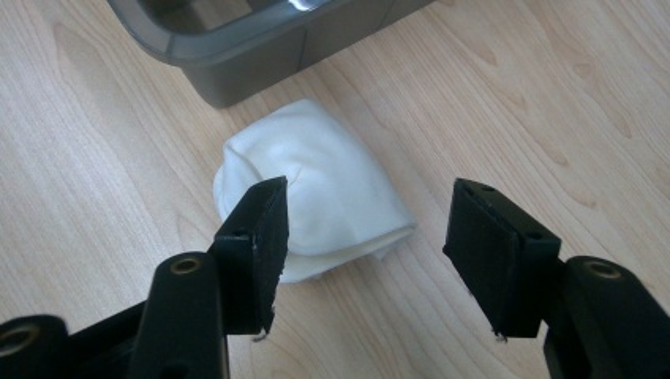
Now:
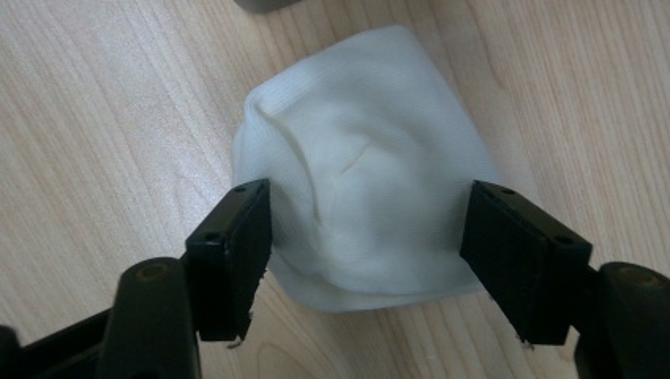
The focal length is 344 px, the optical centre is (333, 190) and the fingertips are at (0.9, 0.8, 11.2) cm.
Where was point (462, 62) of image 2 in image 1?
[355, 116]
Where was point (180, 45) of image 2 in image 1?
[175, 133]
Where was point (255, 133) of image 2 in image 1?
[232, 164]
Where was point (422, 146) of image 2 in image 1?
[339, 163]
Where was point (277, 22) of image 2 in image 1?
[235, 112]
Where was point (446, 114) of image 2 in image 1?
[348, 146]
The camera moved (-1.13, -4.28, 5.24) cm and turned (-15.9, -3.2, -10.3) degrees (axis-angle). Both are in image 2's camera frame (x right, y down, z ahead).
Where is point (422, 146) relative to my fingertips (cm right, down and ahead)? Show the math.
Same point in image 1: (339, 163)
Lens distortion: small
Corrected for the turn = (339, 163) rotated by (15.9, 3.2, 10.3) degrees = (373, 66)
Disparity in y = 66 - 146 = -80 px
Pixels from centre = 66 - 190 = -124 px
Depth = (focal length × move down - pixels from centre × move ahead) / disparity = (344 × (-4.28) - (-124) × 5.24) / (-80) = (-1472.32 - (-649.76)) / (-80) = -822.56 / (-80) = 10.3 cm
Right of the camera = (x - centre x) × depth / focal length = (422 - 333) × 10.3 / 344 = 2.7 cm
Down from the camera = (y - centre y) × depth / focal length = (146 - 190) × 10.3 / 344 = -1.3 cm
Offset = (right, down, depth) - fingertips = (2.7, -1.3, 10.3) - (0.9, 0.8, 11.2) = (1.8, -2.1, -0.9) cm
Is that point where the fingertips would close? no
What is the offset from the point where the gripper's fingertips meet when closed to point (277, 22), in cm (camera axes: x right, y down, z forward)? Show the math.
Same point in image 1: (235, 112)
Lens distortion: small
Corrected for the turn = (235, 112) rotated by (15.9, 3.2, 10.3) degrees = (271, -13)
Disparity in y = -13 - 22 = -35 px
Pixels from centre = -13 - 190 = -203 px
Depth = (focal length × move down - pixels from centre × move ahead) / disparity = (344 × (-4.28) - (-203) × 5.24) / (-35) = (-1472.32 - (-1063.72)) / (-35) = -408.6 / (-35) = 11.7 cm
Right of the camera = (x - centre x) × depth / focal length = (277 - 333) × 11.7 / 344 = -1.9 cm
Down from the camera = (y - centre y) × depth / focal length = (22 - 190) × 11.7 / 344 = -5.7 cm
Offset = (right, down, depth) - fingertips = (-1.9, -5.7, 11.7) - (0.9, 0.8, 11.2) = (-2.8, -6.5, 0.5) cm
Is that point where the fingertips would close? no
